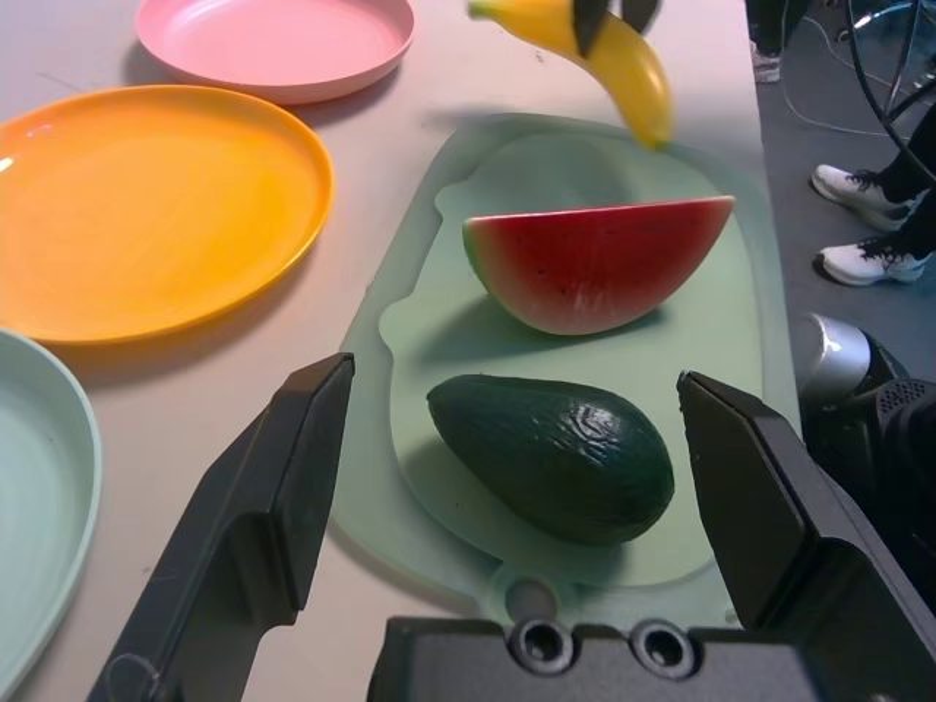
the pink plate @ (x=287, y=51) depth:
42.6cm
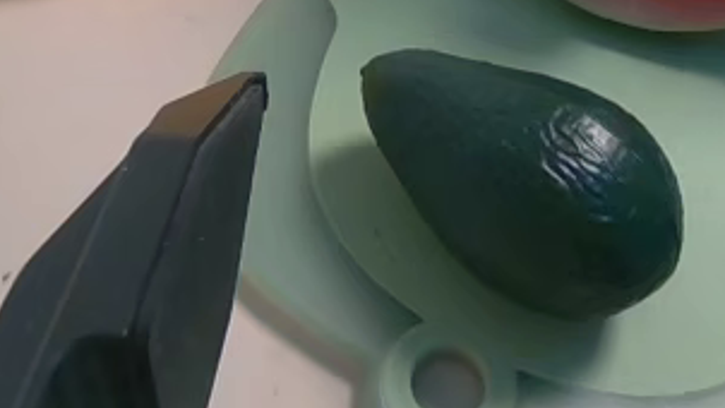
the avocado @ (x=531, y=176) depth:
22.2cm
